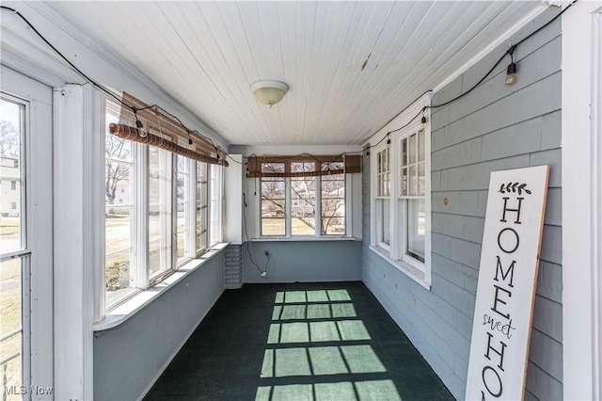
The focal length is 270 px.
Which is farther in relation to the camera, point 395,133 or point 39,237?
point 395,133

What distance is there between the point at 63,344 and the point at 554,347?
2501 mm

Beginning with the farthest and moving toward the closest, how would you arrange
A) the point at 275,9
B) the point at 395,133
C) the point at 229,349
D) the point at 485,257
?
the point at 395,133, the point at 229,349, the point at 485,257, the point at 275,9

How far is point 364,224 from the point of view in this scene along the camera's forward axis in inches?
190

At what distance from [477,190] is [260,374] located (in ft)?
7.47

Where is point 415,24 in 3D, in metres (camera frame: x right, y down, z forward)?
(0.59, -0.91, 1.41)

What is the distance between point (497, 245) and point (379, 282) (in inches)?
100

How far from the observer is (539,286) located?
4.44 ft

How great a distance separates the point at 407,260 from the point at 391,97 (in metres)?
1.80

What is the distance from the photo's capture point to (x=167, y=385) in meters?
2.24

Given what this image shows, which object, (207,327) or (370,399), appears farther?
(207,327)

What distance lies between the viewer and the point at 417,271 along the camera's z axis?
2.80 metres

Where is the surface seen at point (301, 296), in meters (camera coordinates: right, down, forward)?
(0.01, 1.49, 4.24)

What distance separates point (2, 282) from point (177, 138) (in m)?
1.64

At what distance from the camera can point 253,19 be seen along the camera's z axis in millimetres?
1354

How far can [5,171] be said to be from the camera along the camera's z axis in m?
1.26

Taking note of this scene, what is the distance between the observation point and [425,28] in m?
1.46

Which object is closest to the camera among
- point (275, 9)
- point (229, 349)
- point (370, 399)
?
point (275, 9)

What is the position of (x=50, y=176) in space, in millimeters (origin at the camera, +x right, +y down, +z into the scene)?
(-1348, -129, 1466)

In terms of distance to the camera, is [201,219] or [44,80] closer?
[44,80]

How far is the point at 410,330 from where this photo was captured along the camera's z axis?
9.43 ft

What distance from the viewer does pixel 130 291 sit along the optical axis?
214cm

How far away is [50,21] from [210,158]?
83.5 inches
